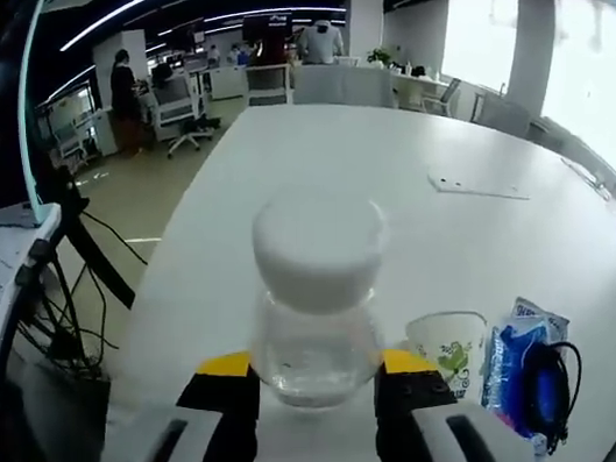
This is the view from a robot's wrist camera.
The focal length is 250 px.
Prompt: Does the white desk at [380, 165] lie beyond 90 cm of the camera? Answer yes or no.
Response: No.

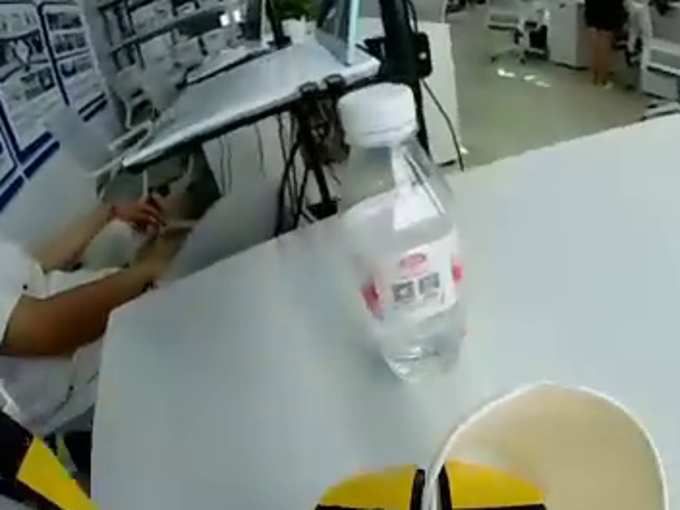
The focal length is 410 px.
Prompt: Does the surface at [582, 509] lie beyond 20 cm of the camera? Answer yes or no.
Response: No.

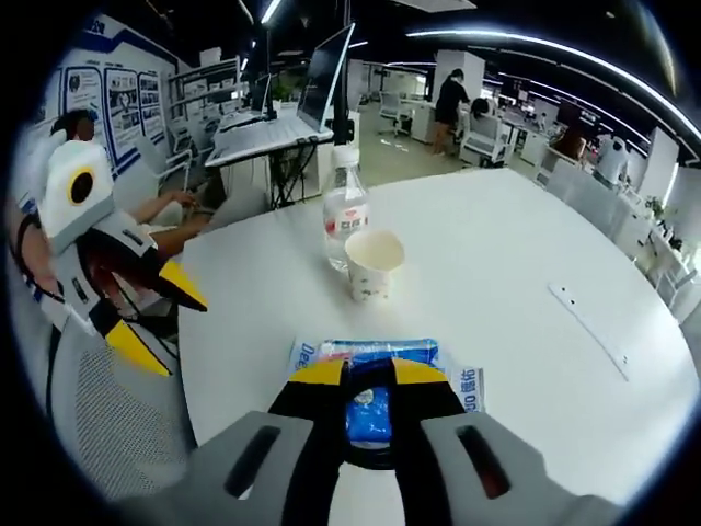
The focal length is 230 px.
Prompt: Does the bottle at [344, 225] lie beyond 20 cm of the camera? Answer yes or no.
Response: Yes.

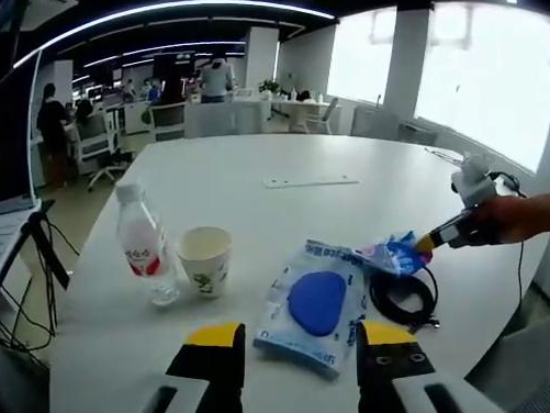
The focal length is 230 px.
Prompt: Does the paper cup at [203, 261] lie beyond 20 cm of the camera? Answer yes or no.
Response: Yes.

